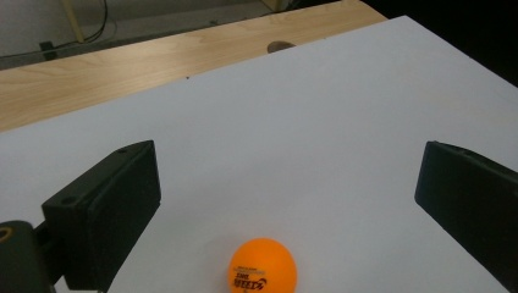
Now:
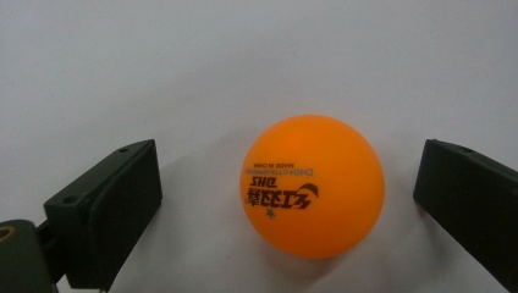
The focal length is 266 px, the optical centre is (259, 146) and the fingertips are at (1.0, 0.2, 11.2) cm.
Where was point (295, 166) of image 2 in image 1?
[257, 269]
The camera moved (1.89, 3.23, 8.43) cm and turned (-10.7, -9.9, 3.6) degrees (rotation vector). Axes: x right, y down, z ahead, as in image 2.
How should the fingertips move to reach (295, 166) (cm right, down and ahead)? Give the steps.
Same point in image 1: (257, 269)
Lens distortion: small
Corrected for the turn = (257, 269) rotated by (10.7, 9.9, -3.6) degrees = (308, 213)
Shift in y = 213 - 166 = 47 px
Pixels from centre = 213 - 146 = 67 px
Depth = (focal length * move down - pixels from centre * move ahead) / shift = (266 * 3.23 - 67 * 8.43) / 47 = (859.18 - 564.81) / 47 = 294.37 / 47 = 6.3 cm
Right of the camera = (x - centre x) * depth / focal length = (295 - 259) * 6.3 / 266 = 0.9 cm
Down from the camera = (y - centre y) * depth / focal length = (166 - 146) * 6.3 / 266 = 0.5 cm
From the fingertips = (right, down, depth) - fingertips = (0.9, 0.5, 6.3) - (1.0, 0.2, 11.2) = (-0.1, 0.3, -4.9) cm
If I closed now, would that point be between the fingertips? maybe
